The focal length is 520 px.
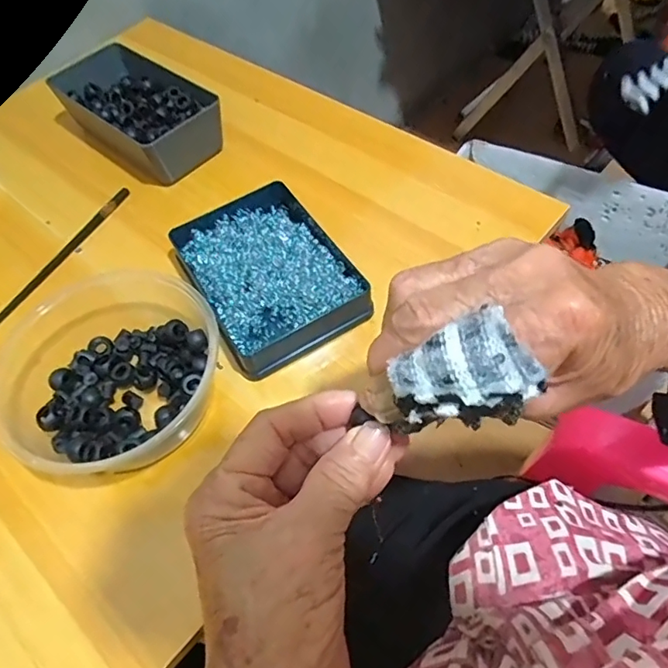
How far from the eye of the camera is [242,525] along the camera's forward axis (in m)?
0.20

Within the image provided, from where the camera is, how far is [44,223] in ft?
1.61

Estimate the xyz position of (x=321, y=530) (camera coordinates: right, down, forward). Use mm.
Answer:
(-4, 71, 189)

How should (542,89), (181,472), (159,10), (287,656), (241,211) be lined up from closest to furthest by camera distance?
(287,656), (181,472), (241,211), (159,10), (542,89)

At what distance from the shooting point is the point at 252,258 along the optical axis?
0.42m

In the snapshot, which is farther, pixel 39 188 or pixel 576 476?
pixel 39 188

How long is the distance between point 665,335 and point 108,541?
0.32 metres

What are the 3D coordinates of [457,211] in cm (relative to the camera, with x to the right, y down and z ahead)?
(10.7, -10.6, 45.5)

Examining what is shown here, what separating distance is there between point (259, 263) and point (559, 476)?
27.4cm

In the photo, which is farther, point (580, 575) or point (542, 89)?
point (542, 89)

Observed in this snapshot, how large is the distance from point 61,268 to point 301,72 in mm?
622

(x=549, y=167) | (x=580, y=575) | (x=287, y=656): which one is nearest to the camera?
(x=287, y=656)

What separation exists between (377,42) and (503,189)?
2.482 feet

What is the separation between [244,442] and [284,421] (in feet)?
0.06

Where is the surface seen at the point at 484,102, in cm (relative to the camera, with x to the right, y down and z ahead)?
(33.3, -51.2, 116.1)

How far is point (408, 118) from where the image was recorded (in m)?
1.25

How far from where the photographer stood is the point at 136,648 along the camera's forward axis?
29.0cm

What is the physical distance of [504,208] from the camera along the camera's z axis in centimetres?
44.7

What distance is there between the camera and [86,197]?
508 mm

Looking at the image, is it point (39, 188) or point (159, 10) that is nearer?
point (39, 188)

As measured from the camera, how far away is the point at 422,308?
0.20m

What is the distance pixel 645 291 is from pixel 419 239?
0.748 feet

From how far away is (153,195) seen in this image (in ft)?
1.63
